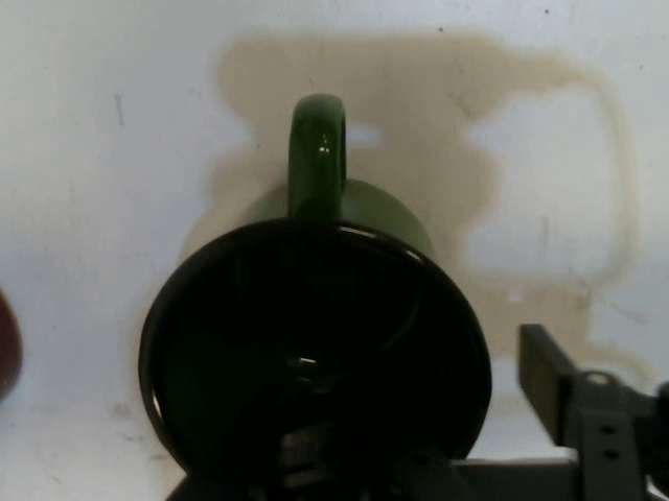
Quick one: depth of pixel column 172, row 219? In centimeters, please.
23 centimeters
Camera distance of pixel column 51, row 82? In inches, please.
8 inches
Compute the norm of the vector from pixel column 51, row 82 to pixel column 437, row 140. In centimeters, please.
13 centimeters
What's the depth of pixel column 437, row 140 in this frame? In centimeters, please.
22 centimeters
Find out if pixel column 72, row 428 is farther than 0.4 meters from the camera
No
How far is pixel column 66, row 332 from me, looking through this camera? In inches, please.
10 inches
